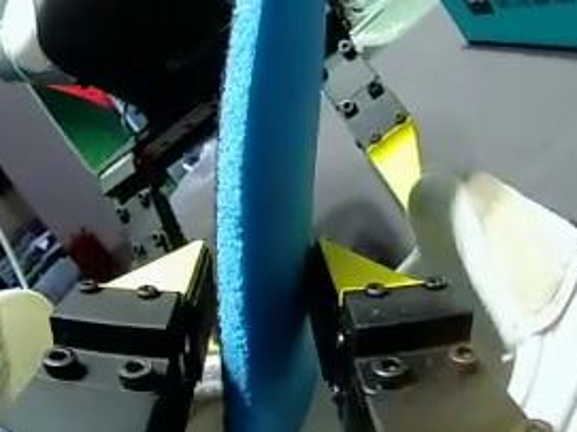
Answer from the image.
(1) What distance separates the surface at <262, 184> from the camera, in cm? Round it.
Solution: The camera is 8 centimetres from the surface at <262, 184>.
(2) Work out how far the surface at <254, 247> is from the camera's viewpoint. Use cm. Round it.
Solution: I'd estimate 8 centimetres.
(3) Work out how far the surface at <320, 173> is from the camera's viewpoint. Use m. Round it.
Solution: I'd say 0.55 metres.
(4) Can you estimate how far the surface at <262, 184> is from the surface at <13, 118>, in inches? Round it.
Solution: 216 inches
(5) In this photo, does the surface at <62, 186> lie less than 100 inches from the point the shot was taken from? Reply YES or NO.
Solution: NO
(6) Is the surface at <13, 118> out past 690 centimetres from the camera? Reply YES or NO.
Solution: NO
